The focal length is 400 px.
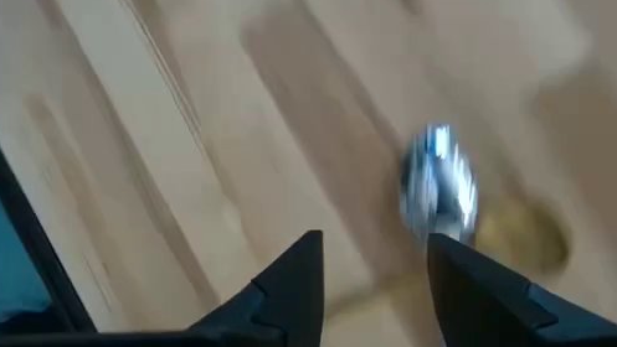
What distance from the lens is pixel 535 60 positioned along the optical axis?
6.31 inches

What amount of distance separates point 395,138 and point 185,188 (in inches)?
4.83

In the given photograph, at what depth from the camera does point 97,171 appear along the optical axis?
10.20 inches

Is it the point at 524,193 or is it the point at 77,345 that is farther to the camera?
the point at 524,193

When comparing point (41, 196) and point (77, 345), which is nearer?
point (77, 345)

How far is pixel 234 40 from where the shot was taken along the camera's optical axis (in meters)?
0.214

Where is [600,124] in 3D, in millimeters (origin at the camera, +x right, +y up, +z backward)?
(119, 20, -153)

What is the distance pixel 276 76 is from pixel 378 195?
0.079 metres

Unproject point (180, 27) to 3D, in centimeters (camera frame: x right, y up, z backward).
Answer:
(-6.8, 7.9, -22.5)

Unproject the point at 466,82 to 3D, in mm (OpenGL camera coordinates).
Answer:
(70, 40, -172)

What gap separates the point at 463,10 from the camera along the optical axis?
6.67 inches

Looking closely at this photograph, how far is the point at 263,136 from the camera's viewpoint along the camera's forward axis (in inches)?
8.37

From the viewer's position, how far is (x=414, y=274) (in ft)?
0.622

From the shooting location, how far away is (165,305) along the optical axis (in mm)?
250

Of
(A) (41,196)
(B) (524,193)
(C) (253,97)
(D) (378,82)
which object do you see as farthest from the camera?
(A) (41,196)

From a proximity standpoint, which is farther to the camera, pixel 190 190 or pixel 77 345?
pixel 190 190

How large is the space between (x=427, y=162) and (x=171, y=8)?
0.526ft

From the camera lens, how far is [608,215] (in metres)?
0.155

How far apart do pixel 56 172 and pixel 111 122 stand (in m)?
0.057

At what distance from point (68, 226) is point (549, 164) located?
0.282m

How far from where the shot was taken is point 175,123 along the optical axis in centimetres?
23.3

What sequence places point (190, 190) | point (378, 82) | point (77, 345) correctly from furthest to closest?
point (190, 190) > point (378, 82) > point (77, 345)

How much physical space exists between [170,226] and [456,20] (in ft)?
0.617
